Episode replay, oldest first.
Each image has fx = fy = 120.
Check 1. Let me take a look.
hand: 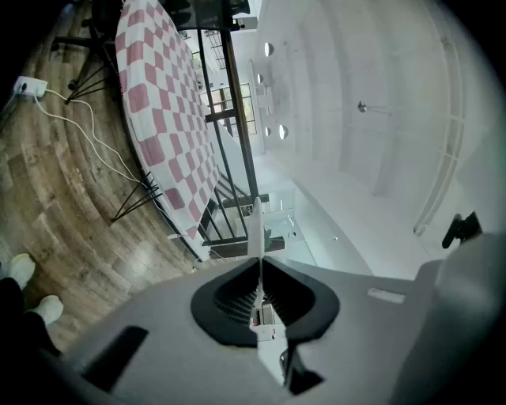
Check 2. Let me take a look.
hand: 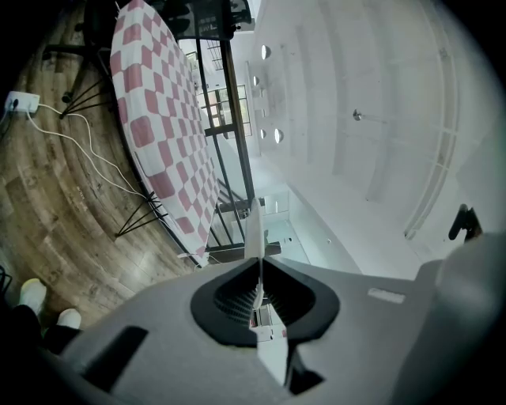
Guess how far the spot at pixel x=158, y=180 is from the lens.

Roughly 34.7 cm.

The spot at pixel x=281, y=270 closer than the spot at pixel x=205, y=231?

Yep.

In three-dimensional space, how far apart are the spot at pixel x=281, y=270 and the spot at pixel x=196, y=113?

Roughly 99.1 cm.

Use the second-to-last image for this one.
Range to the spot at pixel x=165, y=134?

Roughly 35.1 cm.

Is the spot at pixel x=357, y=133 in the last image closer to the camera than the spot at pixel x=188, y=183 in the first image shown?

Nope.

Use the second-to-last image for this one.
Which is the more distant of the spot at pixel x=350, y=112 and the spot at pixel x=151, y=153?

The spot at pixel x=350, y=112.

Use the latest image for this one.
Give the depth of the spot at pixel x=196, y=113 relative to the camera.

Roughly 67.3 cm.

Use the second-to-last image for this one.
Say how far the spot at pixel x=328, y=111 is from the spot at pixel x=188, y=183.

Roughly 462.3 cm.

